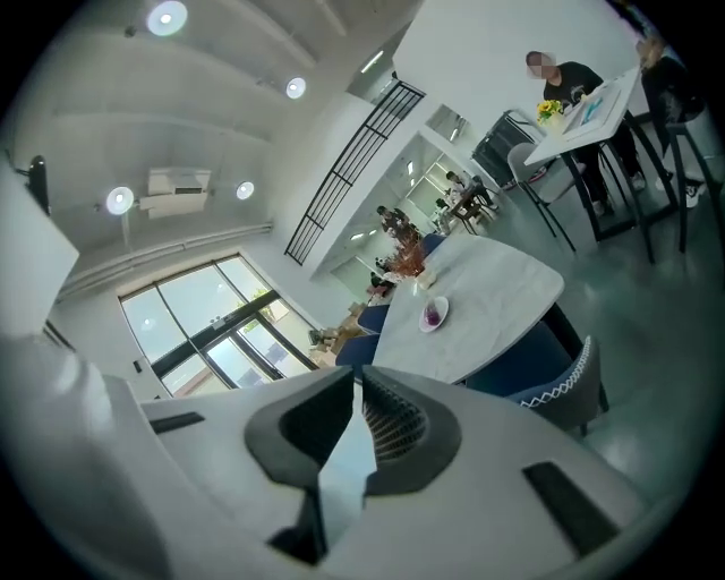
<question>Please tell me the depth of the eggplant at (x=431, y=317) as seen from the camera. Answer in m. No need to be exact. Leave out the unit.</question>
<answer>0.5</answer>
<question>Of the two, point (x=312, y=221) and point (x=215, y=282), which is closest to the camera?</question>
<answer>point (x=215, y=282)</answer>
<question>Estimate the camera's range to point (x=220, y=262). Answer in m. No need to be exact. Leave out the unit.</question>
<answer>4.2</answer>
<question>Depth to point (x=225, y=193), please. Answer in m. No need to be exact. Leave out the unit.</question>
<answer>4.0</answer>
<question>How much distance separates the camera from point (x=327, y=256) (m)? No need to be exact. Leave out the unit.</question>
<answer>5.4</answer>
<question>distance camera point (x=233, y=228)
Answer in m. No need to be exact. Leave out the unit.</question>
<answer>4.5</answer>
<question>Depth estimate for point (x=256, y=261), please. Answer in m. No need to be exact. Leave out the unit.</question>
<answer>4.7</answer>
